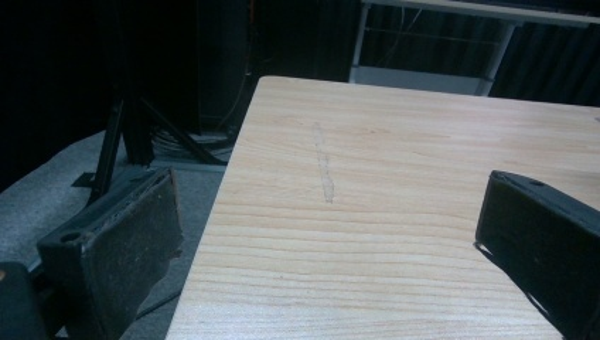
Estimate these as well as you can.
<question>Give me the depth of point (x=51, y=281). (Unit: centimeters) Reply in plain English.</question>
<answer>Approximately 5.6cm.</answer>
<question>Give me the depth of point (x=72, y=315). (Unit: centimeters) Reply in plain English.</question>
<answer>Approximately 5.8cm.</answer>
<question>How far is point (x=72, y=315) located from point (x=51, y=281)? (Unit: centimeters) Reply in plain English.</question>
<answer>Approximately 0.8cm.</answer>
